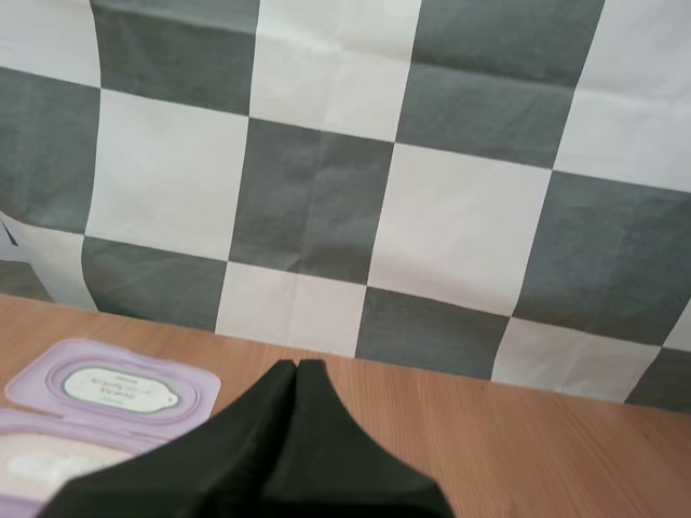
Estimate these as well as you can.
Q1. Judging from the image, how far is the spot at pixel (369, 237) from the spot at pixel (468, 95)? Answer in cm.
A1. About 17.0cm, straight-line.

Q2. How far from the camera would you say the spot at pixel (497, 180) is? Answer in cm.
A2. It's roughly 41.7cm from the lens.

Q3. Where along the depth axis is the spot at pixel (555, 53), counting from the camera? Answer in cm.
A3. Approximately 38.3cm.

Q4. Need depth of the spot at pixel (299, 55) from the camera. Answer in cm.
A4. It's roughly 41.2cm from the lens.

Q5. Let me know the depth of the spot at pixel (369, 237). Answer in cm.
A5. About 44.6cm.

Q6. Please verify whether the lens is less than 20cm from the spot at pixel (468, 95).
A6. no

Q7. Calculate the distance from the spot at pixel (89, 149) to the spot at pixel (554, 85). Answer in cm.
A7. 47.3cm or so.

